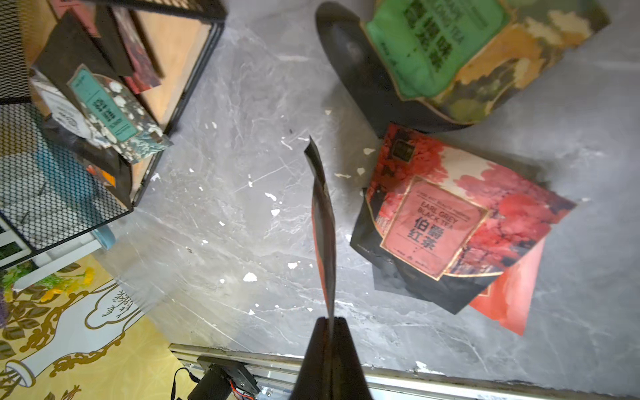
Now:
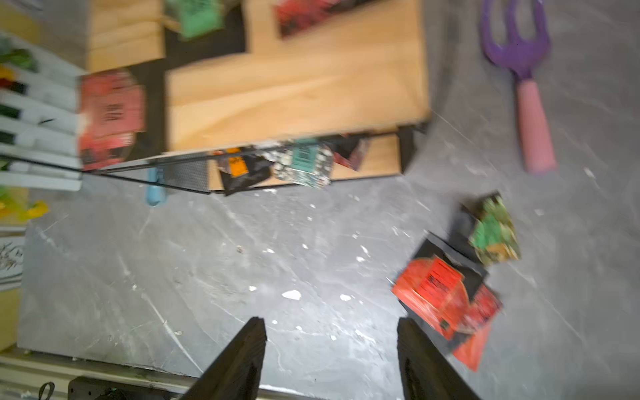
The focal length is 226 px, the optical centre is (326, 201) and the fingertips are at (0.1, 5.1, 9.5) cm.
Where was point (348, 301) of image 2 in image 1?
[297, 268]
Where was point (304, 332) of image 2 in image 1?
[283, 309]
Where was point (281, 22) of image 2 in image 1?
out of view
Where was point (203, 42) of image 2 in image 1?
out of view
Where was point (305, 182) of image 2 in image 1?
[150, 148]
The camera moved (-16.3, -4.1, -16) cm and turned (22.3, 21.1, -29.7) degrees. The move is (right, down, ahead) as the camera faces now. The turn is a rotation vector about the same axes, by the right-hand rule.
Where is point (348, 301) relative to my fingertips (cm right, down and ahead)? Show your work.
Same point in image 1: (297, 268)
Lens distortion: small
With the camera's turn undone = (297, 268) rotated by (-22.3, -21.1, 29.7) degrees = (115, 340)
Disparity in x = 115 - 348 = -233 px
Pixels from centre = 115 - 326 = -211 px
Depth = (focal length * move right - pixels from centre * move ahead) / disparity = (226 * (-16.3) - (-211) * (-16)) / (-233) = (-3683.8 - 3376) / (-233) = -7059.8 / (-233) = 30.3 cm
Right of the camera: about 2.9 cm
Down from the camera: about 12.5 cm
From the fingertips = (right, down, depth) - fingertips = (2.9, 12.5, 30.3) - (0.1, 5.1, 9.5) = (2.8, 7.4, 20.8) cm
Between the fingers? no
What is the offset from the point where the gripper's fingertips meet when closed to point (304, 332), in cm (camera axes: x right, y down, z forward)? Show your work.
Same point in image 1: (283, 309)
Lens distortion: small
With the camera's turn undone = (283, 309) rotated by (-22.3, -21.1, 29.7) degrees = (35, 404)
Disparity in x = 35 - 304 = -269 px
Pixels from centre = 35 - 326 = -291 px
Depth = (focal length * move right - pixels from centre * move ahead) / disparity = (226 * (-16.3) - (-291) * (-16)) / (-269) = (-3683.8 - 4656) / (-269) = -8339.8 / (-269) = 31.0 cm
Right of the camera: about -3.0 cm
Down from the camera: about 16.9 cm
From the fingertips = (right, down, depth) - fingertips = (-3.0, 16.9, 31.0) - (0.1, 5.1, 9.5) = (-3.1, 11.8, 21.5) cm
Between the fingers? no
